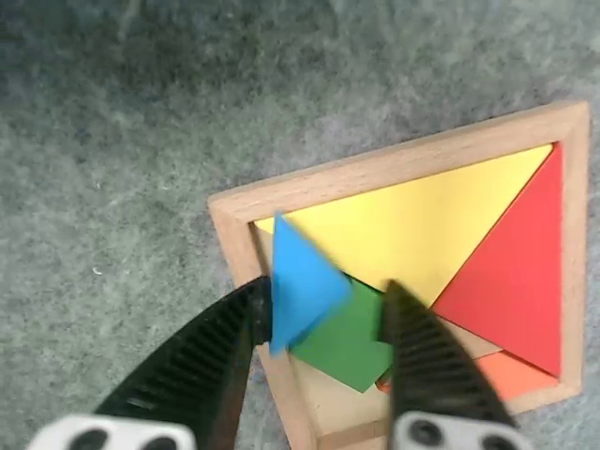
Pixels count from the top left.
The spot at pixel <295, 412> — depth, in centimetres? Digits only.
16.2
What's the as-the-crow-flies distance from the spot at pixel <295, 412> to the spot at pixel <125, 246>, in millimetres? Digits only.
89
